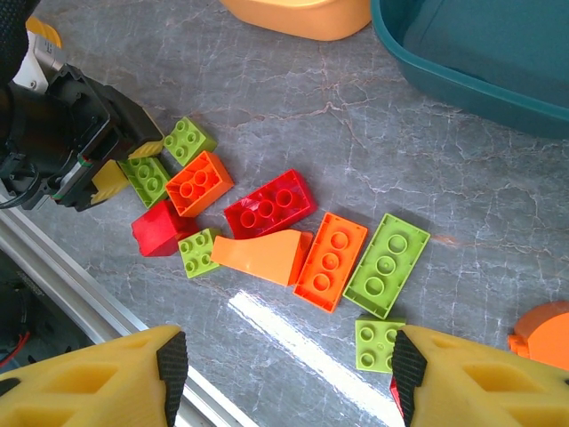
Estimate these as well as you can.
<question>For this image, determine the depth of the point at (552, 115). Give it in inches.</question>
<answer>Somewhere near 6.2 inches.</answer>
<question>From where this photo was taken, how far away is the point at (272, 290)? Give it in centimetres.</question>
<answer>That's 27.0 centimetres.</answer>
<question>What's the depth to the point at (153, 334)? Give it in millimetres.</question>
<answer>I'd say 83 millimetres.</answer>
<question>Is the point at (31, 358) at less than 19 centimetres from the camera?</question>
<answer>No</answer>
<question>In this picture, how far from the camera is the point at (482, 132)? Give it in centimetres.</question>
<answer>Close to 22.7 centimetres.</answer>
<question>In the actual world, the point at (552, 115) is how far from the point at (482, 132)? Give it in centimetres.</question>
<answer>Around 7.1 centimetres, point to point.</answer>
